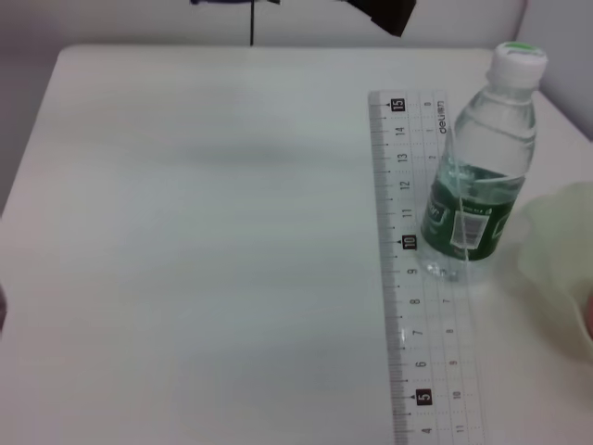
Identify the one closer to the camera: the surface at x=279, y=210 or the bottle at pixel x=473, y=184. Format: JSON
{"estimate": "bottle at pixel x=473, y=184"}
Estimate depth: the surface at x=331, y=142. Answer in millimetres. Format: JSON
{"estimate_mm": 593}
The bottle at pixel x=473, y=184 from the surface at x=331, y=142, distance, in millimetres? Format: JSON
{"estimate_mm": 232}
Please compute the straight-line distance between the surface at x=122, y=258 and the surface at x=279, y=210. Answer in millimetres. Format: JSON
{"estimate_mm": 139}
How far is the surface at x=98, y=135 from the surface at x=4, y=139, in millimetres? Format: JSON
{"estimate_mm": 321}
